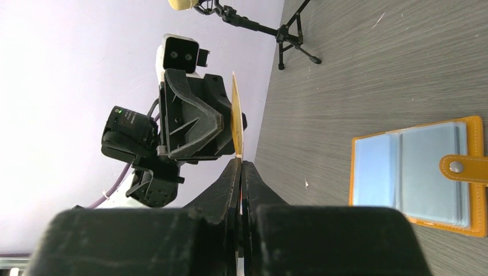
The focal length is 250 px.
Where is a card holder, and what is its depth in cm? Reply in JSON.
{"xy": [400, 180], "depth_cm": 27.2}
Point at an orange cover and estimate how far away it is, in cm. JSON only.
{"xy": [473, 172], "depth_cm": 19.3}
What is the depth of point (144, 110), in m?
0.724
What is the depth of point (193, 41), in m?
0.303
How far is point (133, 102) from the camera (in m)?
0.716
